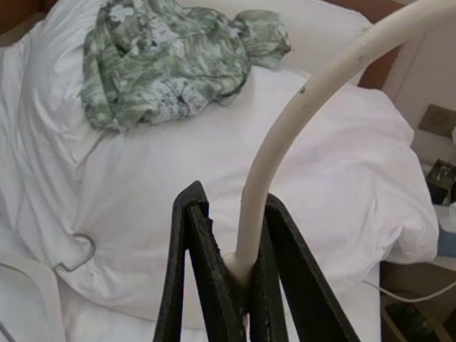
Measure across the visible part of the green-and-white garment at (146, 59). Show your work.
Physical size: about 31.1 cm
Edge pixels: (83, 41), (242, 87)
Apparent size = sqrt((242 - 83)^2 + (87 - 41)^2) = 166 px
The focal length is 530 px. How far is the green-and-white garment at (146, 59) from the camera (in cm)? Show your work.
Distance = focal length * physical size / apparent size = 530 * 31.1 / 166 = 99.3 cm
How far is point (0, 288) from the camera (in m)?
1.019
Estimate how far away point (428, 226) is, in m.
1.182
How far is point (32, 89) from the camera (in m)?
1.027
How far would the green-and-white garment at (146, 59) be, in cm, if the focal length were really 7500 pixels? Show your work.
Distance = focal length * physical size / apparent size = 7500 * 31.1 / 166 = 1405.1 cm
